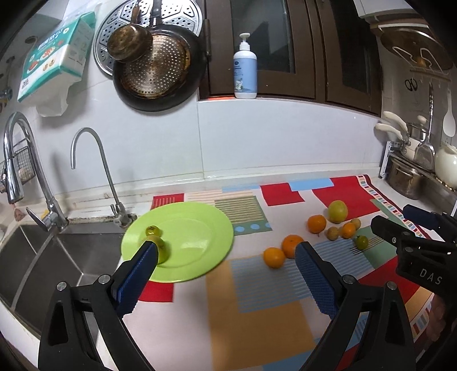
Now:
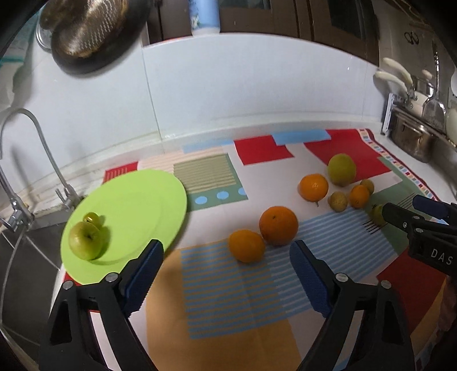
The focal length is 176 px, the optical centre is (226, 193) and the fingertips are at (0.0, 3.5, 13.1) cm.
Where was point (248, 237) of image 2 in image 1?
[275, 251]
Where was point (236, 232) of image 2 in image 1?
[268, 248]
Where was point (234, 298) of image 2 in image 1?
[267, 288]
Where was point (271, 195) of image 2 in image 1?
[288, 228]
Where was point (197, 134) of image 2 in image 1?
[233, 178]
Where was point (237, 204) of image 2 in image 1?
[265, 233]
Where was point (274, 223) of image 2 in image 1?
[291, 245]
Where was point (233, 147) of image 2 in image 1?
[260, 191]
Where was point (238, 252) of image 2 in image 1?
[269, 261]
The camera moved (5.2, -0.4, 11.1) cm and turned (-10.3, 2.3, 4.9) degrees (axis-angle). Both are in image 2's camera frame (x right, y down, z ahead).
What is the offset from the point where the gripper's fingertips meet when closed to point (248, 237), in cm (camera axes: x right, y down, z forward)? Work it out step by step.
In image 1: (275, 251)
Lens distortion: too large to triangulate
Depth ≈ 15.9 cm
Right of the camera = (x − centre x) × depth ÷ focal length = (248 − 226) × 15.9 ÷ 176 = 2.0 cm
Down from the camera = (y − centre y) × depth ÷ focal length = (237 − 193) × 15.9 ÷ 176 = 4.0 cm
Offset = (right, down, depth) − fingertips = (2.0, 4.0, 15.9) − (0.0, 3.5, 13.1) = (2.0, 0.5, 2.8) cm
Between the fingers? no
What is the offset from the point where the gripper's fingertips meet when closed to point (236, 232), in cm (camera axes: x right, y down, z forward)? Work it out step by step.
In image 1: (268, 248)
Lens distortion: too large to triangulate
Depth ≈ 16.7 cm
Right of the camera = (x − centre x) × depth ÷ focal length = (236 − 226) × 16.7 ÷ 176 = 0.9 cm
Down from the camera = (y − centre y) × depth ÷ focal length = (232 − 193) × 16.7 ÷ 176 = 3.7 cm
Offset = (right, down, depth) − fingertips = (0.9, 3.7, 16.7) − (0.0, 3.5, 13.1) = (0.9, 0.2, 3.6) cm
Between the fingers? no
